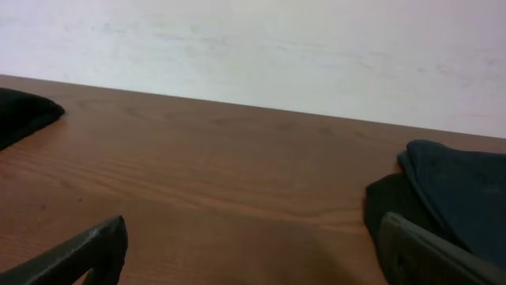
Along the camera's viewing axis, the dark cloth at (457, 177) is 0.348m out.
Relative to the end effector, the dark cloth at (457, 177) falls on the right.
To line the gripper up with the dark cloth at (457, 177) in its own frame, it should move 0.282m right and 0.119m down.
